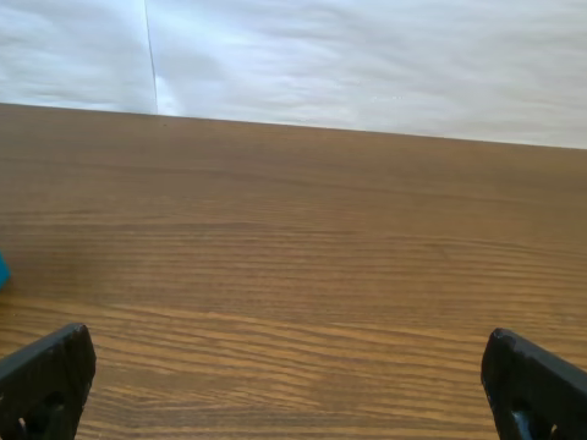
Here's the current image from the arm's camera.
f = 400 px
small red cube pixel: no small red cube in this image
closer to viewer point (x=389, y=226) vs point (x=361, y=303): point (x=361, y=303)
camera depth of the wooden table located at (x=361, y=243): 39.3cm
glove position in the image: not in view
